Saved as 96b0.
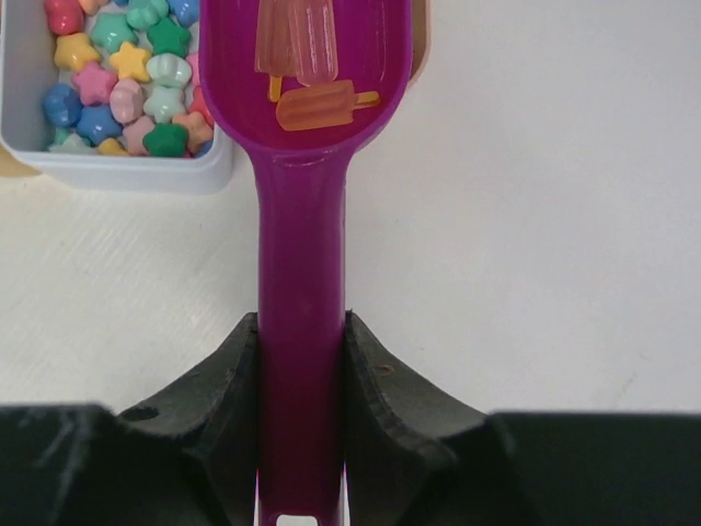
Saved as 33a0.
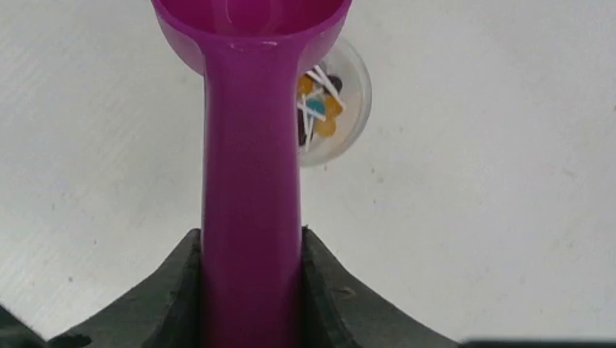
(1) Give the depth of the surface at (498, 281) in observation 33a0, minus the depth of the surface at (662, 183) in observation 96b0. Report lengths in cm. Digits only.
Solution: 9.9
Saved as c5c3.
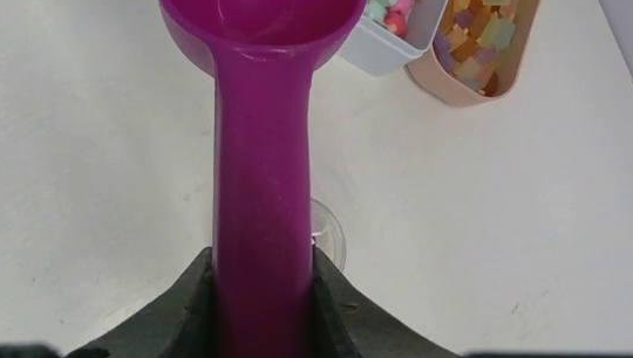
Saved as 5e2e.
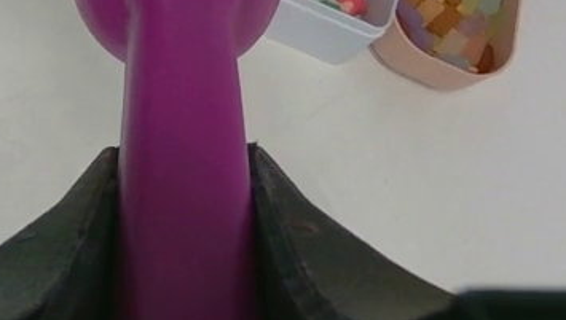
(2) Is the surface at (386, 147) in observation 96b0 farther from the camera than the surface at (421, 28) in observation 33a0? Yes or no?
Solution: No.
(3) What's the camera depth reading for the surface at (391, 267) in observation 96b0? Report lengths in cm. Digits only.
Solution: 29.2
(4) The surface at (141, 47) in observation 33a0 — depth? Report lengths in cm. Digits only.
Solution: 34.3
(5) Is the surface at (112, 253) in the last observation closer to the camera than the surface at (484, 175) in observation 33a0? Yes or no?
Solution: Yes.
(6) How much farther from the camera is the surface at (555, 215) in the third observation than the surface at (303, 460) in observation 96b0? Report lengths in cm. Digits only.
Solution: 42.3
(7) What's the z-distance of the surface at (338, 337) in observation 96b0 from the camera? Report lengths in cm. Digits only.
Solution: 12.2
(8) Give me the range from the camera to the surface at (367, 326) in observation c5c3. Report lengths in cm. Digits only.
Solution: 8.9
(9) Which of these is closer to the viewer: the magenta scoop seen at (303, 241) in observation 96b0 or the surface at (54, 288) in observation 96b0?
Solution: magenta scoop seen at (303, 241) in observation 96b0
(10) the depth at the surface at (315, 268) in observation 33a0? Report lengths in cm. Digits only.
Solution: 11.2
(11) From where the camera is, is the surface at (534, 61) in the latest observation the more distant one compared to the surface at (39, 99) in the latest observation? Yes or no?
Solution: Yes.
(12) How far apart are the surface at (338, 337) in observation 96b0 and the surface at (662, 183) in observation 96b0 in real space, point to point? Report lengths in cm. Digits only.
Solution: 29.8
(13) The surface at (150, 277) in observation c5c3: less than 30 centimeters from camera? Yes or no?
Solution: No.
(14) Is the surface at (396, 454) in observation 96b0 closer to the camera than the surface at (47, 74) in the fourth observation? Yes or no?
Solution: Yes.
